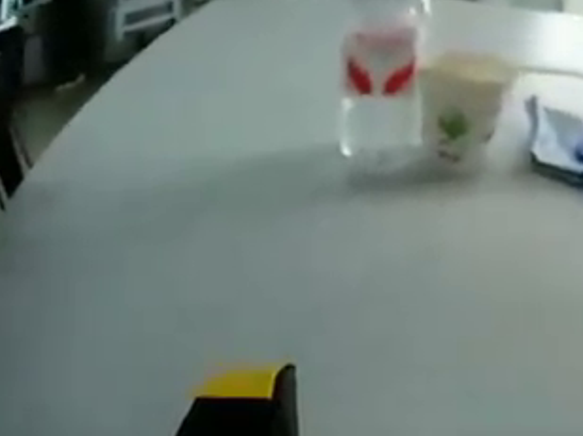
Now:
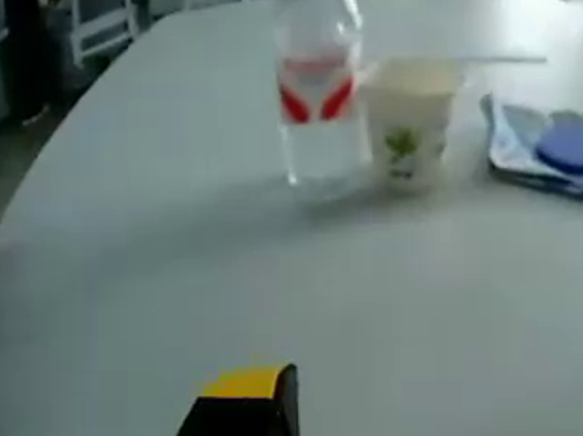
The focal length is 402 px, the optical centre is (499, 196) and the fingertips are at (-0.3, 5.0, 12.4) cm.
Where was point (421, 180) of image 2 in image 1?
[467, 164]
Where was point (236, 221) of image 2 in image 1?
[284, 183]
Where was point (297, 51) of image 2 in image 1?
[368, 27]
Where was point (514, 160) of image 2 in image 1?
[554, 157]
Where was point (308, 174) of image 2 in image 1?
[362, 145]
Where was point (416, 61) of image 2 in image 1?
[470, 54]
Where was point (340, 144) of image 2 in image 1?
[396, 121]
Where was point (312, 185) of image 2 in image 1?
[364, 157]
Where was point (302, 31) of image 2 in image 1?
[375, 9]
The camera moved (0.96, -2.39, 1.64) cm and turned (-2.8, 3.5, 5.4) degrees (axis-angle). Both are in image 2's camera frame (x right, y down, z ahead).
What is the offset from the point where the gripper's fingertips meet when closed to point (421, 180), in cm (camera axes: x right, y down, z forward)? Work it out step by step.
In image 1: (467, 164)
Lens distortion: small
Corrected for the turn = (467, 164) rotated by (2.8, -3.5, -5.4) degrees = (438, 148)
Shift in y = 148 − 180 = -32 px
Pixels from centre = 148 − 196 = -48 px
Depth = (focal length × move down − pixels from centre × move ahead) / shift = (402 × (-2.39) − (-48) × 1.64) / (-32) = (-960.78 − (-78.72)) / (-32) = -882.06 / (-32) = 27.6 cm
Right of the camera = (x − centre x) × depth / focal length = (421 − 499) × 27.6 / 402 = -5.4 cm
Down from the camera = (y − centre y) × depth / focal length = (180 − 196) × 27.6 / 402 = -1.1 cm
Offset = (right, down, depth) − fingertips = (-5.4, -1.1, 27.6) − (-0.3, 5.0, 12.4) = (-5.1, -6.1, 15.2) cm
Would closing now pinch that exact spot? no
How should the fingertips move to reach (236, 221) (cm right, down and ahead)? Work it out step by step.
In image 1: (284, 183)
Lens distortion: too large to triangulate
Estimated depth ≈ 23.0 cm
Right of the camera ≈ -17.9 cm
Down from the camera ≈ 1.7 cm
Offset = (right, down, depth) − fingertips = (-17.9, 1.7, 23.0) − (-0.3, 5.0, 12.4) = (-17.6, -3.3, 10.6) cm
Would closing now pinch that exact spot? no
